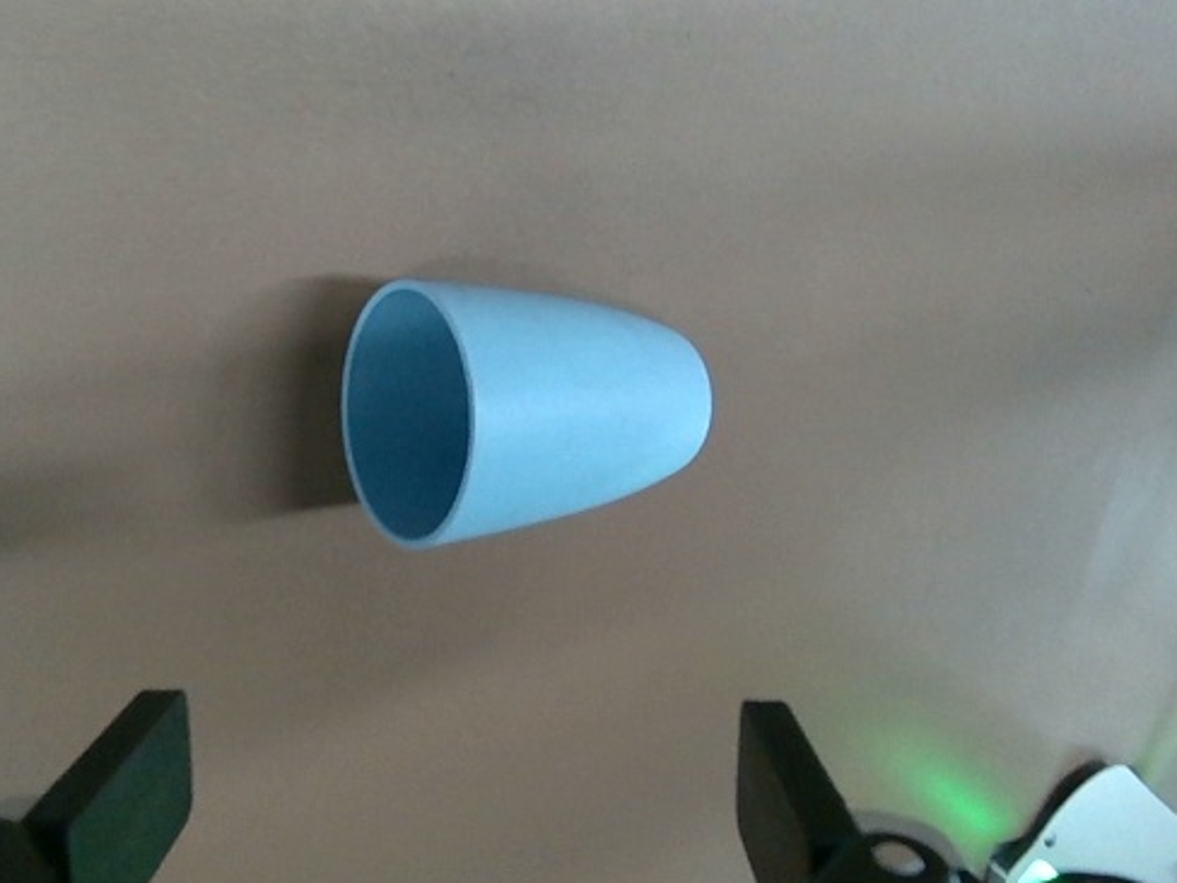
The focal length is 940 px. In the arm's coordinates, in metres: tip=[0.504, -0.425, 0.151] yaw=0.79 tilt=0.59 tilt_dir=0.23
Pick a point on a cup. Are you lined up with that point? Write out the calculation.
Cup: at (502, 411)
Spot straight below the gripper: (254, 453)
Gap right in the image ≈ 0.041 m
Gap up in the image ≈ 0.035 m
Image right, in the arm's axes = (cos(yaw), sin(yaw)) = (cos(0.79), sin(0.79)) = (0.704, 0.710)
Image up, in the arm's axes = (-sin(yaw), cos(yaw)) = (-0.710, 0.704)
Move = gap right * image right + gap up * image up = 0.041 * (0.704, 0.710) + 0.035 * (-0.710, 0.704) = (0.004, 0.054) m
Target = tip + move = (0.504, -0.425) + (0.004, 0.054) = (0.508, -0.371) m
Distance to move = sqrt(0.004^2 + 0.054^2) = 0.054 m
Lined up (within 0.02 m)? 0.054 >= 0.02, so no
